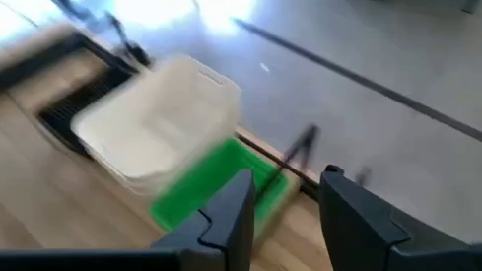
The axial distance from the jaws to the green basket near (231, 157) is 34.0 cm.
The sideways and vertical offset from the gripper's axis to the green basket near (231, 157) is 5.2 cm left and 15.7 cm down.
